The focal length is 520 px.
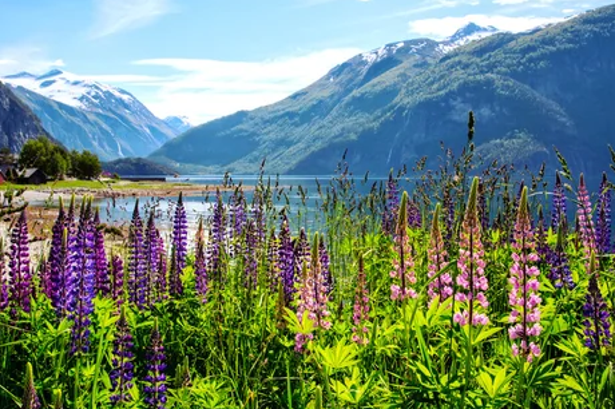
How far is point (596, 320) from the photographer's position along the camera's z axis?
3213 mm

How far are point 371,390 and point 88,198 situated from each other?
3540 mm

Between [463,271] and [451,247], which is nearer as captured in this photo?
[463,271]

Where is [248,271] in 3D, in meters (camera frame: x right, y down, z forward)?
(-0.83, 0.94, 7.20)

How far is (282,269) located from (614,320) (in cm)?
393

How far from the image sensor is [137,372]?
5.07 meters

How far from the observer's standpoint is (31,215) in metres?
44.2

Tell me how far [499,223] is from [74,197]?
7.06 m

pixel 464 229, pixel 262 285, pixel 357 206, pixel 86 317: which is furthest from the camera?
pixel 357 206

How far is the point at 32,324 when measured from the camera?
4.81 m

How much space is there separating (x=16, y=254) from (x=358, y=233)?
7.79m

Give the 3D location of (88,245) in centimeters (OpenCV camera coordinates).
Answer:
(-225, 42, 526)

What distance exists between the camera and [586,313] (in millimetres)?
4060

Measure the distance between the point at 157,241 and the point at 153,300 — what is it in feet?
4.55

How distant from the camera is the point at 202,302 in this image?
6.27 metres

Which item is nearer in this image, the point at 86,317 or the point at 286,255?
the point at 86,317

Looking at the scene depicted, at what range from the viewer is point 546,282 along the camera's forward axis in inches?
197

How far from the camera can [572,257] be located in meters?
6.29

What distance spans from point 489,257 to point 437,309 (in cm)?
433

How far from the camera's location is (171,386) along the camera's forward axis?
477cm

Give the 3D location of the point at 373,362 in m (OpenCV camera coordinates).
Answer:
(0.54, 1.29, 4.23)

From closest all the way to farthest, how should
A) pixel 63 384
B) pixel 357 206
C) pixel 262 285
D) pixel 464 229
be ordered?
pixel 464 229 < pixel 63 384 < pixel 262 285 < pixel 357 206

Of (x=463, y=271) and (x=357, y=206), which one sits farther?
(x=357, y=206)
